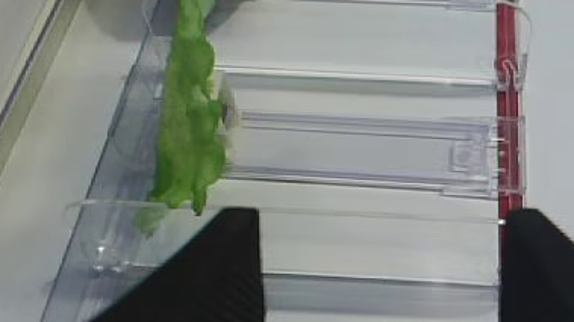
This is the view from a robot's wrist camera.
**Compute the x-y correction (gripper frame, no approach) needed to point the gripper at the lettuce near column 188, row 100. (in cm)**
6.7 cm left, 2.7 cm down.

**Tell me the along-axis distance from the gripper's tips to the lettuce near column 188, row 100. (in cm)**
13.0 cm.

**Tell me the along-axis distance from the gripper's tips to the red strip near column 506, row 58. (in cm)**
24.9 cm.

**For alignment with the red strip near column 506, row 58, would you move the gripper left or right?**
Right.

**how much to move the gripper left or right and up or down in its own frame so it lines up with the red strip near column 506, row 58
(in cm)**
6.2 cm right, 5.3 cm down.

